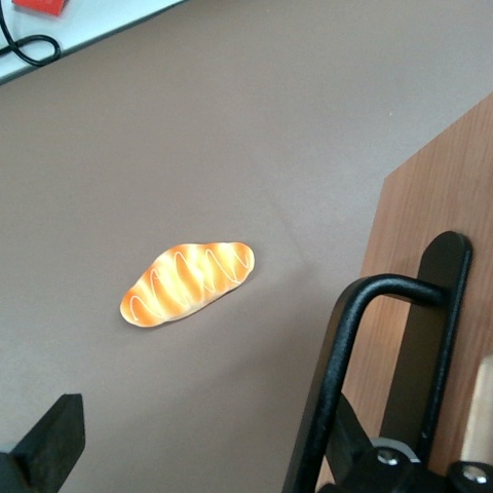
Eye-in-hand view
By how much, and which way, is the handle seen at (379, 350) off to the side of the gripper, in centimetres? Roughly 8.1 cm right for the handle seen at (379, 350).
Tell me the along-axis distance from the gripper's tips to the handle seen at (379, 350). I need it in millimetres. Around 17 mm to go.
